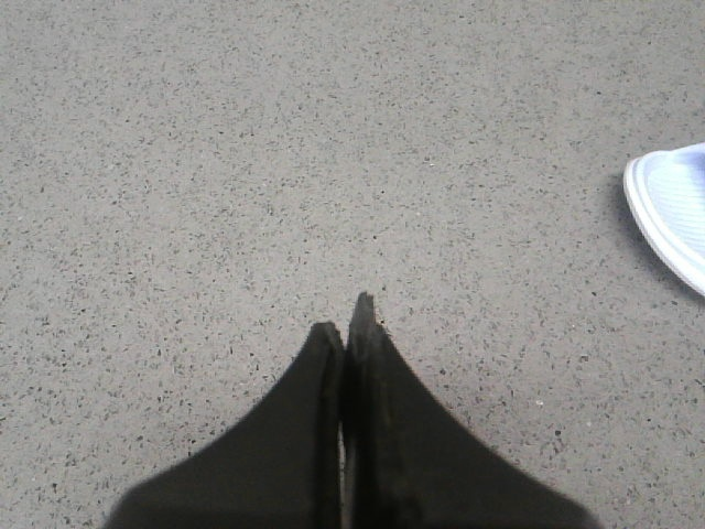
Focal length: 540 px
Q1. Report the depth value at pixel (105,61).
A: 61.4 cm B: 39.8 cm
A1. B

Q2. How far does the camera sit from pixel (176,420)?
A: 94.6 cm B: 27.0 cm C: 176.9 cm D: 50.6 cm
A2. B

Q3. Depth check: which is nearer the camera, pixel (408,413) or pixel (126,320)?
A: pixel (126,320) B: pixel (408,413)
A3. B

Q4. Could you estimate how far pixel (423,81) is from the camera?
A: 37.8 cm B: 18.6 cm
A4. A

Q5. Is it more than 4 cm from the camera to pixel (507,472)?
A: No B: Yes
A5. B

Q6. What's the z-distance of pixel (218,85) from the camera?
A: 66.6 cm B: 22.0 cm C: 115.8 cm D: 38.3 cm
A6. D

